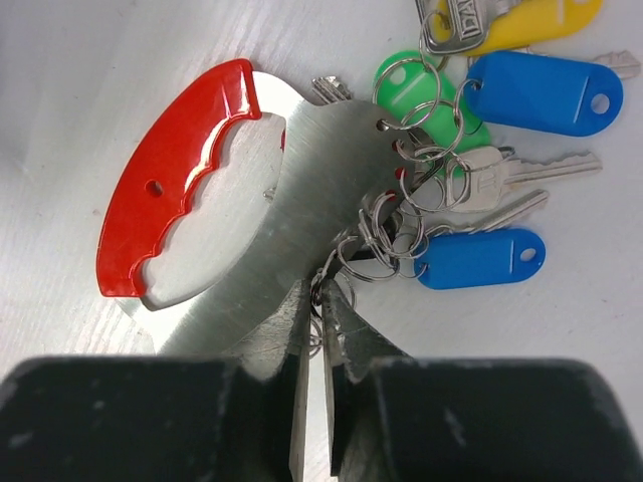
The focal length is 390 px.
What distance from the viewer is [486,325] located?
0.528ft

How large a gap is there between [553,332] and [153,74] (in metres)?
0.184

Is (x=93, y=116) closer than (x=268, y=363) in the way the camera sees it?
No

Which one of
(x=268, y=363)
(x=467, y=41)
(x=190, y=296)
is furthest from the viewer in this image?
(x=190, y=296)

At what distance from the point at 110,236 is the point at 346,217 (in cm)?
9.8

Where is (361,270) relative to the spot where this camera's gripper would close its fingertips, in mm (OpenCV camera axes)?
(18, -6, 8)

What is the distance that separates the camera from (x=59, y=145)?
6.02 inches

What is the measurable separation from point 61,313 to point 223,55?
14.1cm

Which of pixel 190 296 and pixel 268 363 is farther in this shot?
pixel 190 296

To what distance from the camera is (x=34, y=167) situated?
157mm

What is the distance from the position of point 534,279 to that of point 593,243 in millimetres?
24

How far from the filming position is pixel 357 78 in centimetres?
13.3

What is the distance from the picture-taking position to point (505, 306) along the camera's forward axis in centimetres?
15.7

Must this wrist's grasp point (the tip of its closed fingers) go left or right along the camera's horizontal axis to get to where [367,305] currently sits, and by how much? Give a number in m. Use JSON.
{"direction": "right", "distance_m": 0.021}

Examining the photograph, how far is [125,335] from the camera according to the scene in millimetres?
184

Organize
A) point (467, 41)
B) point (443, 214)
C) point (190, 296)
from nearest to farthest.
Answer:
1. point (467, 41)
2. point (443, 214)
3. point (190, 296)

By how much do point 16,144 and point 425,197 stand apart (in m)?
0.162

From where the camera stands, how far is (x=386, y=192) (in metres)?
0.138

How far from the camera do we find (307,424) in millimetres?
190

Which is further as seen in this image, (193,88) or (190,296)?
(190,296)

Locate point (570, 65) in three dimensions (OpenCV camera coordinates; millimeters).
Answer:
(77, -55, 120)

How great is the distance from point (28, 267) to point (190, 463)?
191 mm

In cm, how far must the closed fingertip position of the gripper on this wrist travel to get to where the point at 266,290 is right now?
2.4

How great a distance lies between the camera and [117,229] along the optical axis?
0.160 metres

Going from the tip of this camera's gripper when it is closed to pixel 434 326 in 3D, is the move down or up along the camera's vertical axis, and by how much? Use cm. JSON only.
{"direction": "down", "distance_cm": 1.9}

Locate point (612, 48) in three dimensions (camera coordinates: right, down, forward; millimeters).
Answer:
(91, -61, 122)

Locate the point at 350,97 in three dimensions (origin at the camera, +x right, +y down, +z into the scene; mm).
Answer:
(10, -50, 135)
